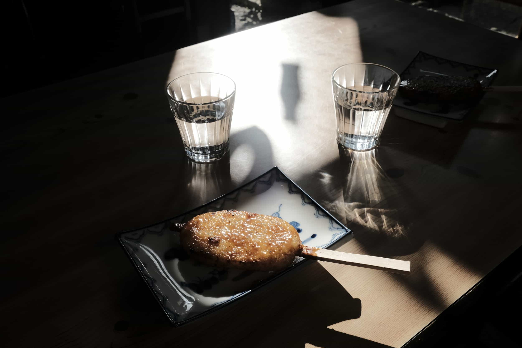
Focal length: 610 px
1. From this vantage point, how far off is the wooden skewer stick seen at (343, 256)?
58.2 cm
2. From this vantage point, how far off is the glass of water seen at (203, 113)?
71.1 cm
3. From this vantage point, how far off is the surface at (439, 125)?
81.2 cm
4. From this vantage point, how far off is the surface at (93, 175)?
73.4 cm
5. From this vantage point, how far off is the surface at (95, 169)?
74.3 cm
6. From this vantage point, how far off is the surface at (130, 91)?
90.4 cm
